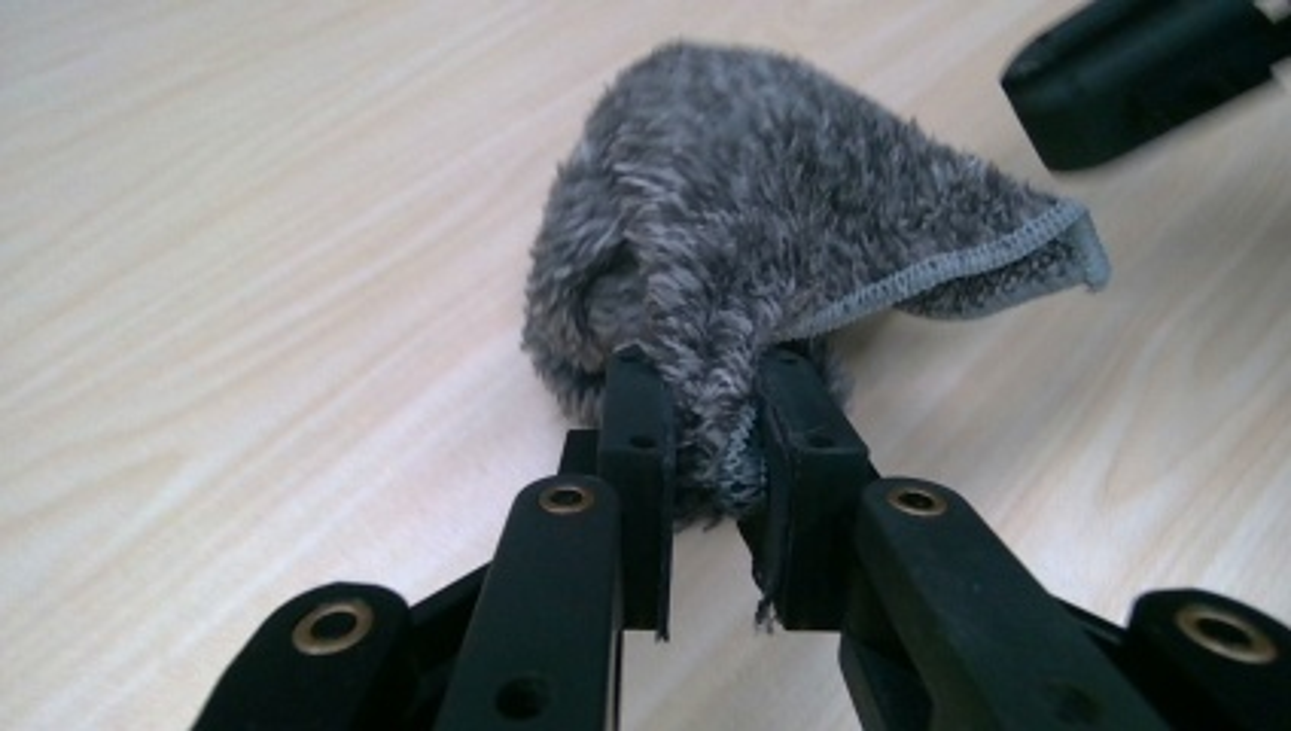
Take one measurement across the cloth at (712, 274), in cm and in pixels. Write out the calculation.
Physical size ≈ 9.9 cm
Edges: (543, 382), (926, 138)
Size in pixels = √((926 - 543)² + (382 - 138)²) = 454 px
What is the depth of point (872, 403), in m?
0.175
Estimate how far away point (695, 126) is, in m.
0.108
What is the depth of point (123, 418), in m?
0.187
